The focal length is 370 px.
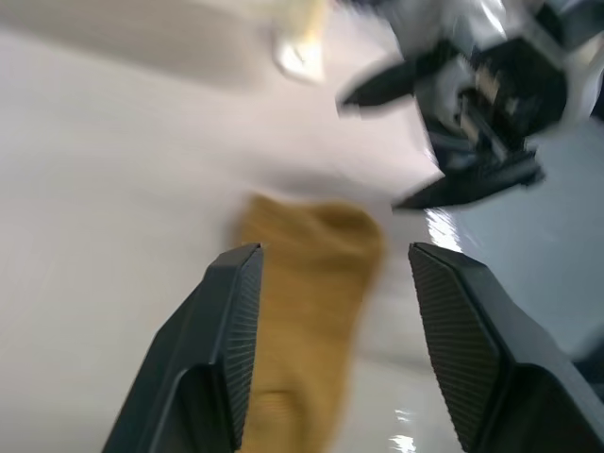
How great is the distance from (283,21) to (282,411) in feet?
1.29

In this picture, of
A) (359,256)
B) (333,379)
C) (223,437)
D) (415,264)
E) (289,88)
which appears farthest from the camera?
(289,88)

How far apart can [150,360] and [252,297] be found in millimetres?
27

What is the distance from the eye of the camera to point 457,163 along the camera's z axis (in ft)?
0.76

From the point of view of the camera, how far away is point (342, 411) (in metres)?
0.17

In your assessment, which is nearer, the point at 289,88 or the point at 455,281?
the point at 455,281

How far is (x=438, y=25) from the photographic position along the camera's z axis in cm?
21.5

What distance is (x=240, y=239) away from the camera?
0.21m

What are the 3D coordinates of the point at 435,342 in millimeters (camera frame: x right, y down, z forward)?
(31, 26, 85)

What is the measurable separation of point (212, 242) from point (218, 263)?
13.1cm

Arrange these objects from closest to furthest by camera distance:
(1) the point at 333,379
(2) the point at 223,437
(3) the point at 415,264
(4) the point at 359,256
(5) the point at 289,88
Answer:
(2) the point at 223,437
(3) the point at 415,264
(1) the point at 333,379
(4) the point at 359,256
(5) the point at 289,88

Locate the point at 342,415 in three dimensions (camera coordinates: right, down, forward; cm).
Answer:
(1.8, 8.6, 16.8)

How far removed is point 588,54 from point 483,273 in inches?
6.82

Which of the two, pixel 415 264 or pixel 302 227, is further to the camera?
pixel 302 227

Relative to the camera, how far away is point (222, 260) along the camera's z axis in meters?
0.08

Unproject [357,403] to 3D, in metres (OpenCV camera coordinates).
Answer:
(0.026, 0.083, 0.174)

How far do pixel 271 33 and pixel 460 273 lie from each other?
393 mm

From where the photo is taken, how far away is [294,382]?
6.55 inches

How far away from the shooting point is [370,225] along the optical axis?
0.24m

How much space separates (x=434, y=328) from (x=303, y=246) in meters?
0.14

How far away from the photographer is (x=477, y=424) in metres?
0.07

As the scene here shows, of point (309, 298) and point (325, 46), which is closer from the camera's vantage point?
point (309, 298)

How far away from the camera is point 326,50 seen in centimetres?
41.8
